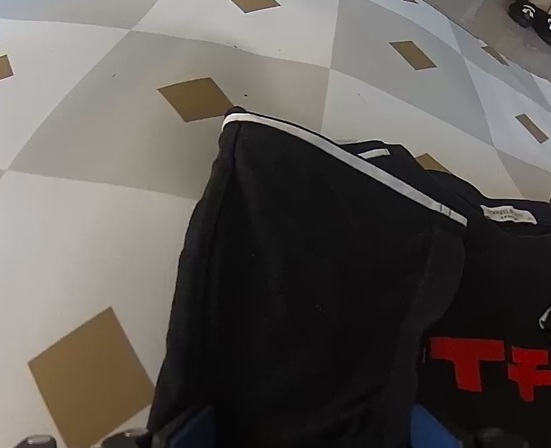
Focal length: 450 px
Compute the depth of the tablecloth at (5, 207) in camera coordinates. Around 8 inches
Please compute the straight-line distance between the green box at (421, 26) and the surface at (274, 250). Green box not visible
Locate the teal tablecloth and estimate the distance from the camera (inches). No teal tablecloth visible
